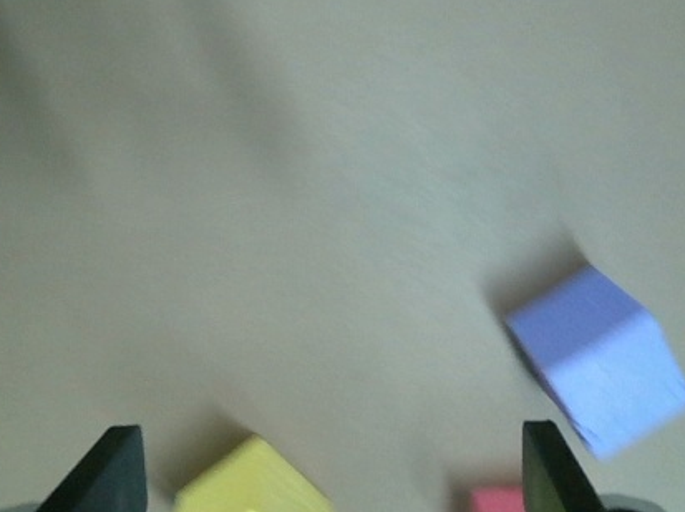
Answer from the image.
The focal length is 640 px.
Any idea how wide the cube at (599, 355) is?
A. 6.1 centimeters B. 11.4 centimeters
A
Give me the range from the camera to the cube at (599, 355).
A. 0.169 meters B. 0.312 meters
B
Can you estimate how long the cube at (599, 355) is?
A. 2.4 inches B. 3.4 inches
B
